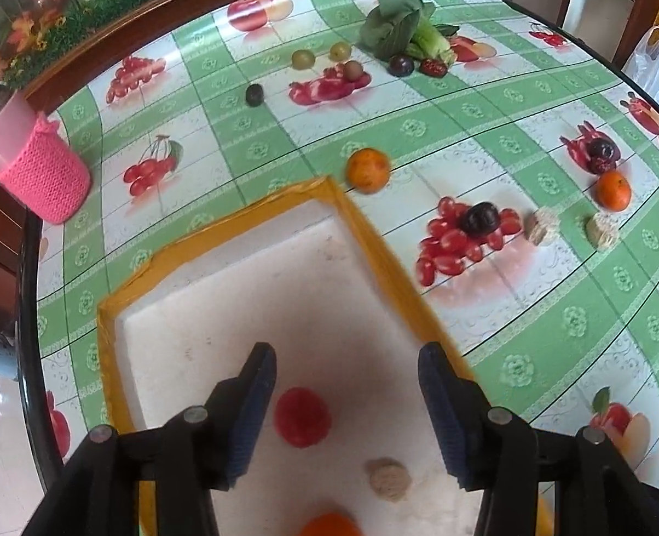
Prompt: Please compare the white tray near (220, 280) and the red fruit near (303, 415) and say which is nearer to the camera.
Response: the red fruit

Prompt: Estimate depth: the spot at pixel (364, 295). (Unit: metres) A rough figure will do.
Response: about 0.21 m

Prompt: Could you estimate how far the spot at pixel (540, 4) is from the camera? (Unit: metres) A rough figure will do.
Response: about 0.97 m

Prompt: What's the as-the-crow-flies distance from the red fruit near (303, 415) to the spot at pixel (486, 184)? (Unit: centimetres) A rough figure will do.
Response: about 21 cm

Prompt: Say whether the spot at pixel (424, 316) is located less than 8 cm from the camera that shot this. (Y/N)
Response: N

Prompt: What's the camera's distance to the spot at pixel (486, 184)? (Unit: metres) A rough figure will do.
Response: about 0.23 m

